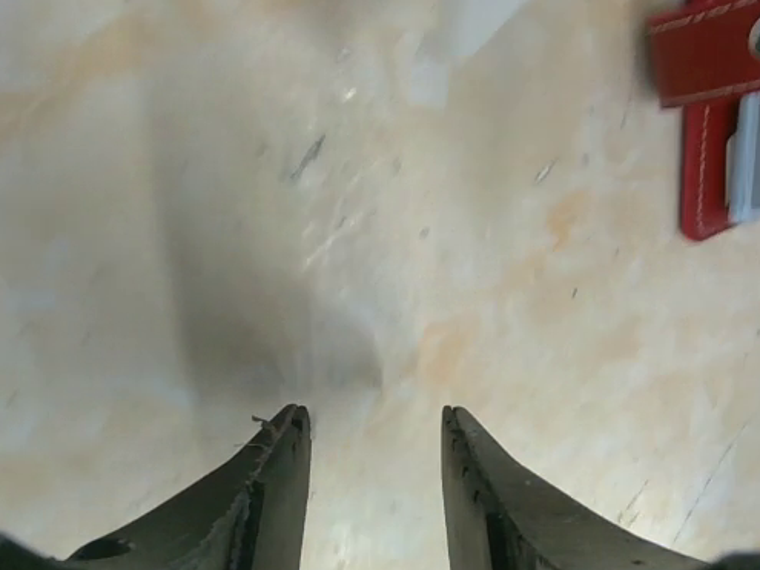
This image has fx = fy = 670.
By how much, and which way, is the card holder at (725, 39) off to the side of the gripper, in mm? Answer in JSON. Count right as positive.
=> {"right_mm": 75}
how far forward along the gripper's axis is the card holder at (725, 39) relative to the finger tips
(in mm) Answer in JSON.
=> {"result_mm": 57}
